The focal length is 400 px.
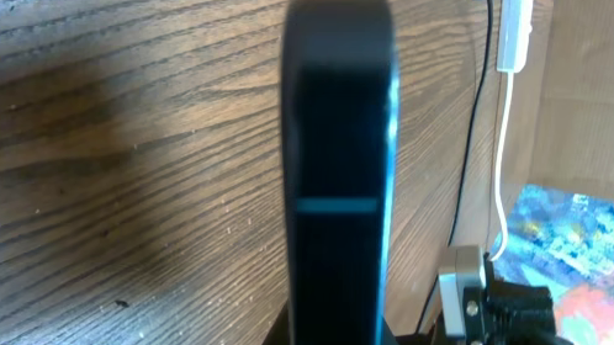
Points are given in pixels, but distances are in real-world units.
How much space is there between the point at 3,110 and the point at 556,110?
95.1 centimetres

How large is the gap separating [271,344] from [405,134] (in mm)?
271

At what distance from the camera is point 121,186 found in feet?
0.469

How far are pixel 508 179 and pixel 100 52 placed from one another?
2.357 ft

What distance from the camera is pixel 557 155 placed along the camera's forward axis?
0.856m

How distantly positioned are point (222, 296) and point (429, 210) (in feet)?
0.871

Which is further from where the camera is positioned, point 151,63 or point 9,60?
point 151,63

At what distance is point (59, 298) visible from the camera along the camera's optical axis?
5.29 inches

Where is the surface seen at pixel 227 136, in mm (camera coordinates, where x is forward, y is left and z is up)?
(175, 34, 16)

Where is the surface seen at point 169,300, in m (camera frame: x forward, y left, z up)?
(0.168, 0.056, -0.052)

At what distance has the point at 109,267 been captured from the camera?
14.5 cm

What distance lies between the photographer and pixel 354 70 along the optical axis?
0.152ft

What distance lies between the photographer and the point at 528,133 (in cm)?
78.2

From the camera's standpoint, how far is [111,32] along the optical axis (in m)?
0.130

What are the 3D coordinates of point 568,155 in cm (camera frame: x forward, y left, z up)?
(84.1, -58.1, 3.7)

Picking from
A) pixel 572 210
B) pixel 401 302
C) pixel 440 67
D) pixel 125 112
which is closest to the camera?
pixel 125 112

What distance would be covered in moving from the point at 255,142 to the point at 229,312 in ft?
0.274

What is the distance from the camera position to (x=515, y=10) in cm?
45.8

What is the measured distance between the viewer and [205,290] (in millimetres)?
183

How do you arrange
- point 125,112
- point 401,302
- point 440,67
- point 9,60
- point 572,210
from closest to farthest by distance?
point 9,60
point 125,112
point 440,67
point 401,302
point 572,210

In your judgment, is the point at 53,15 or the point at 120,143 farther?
the point at 120,143

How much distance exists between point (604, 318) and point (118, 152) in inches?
47.87
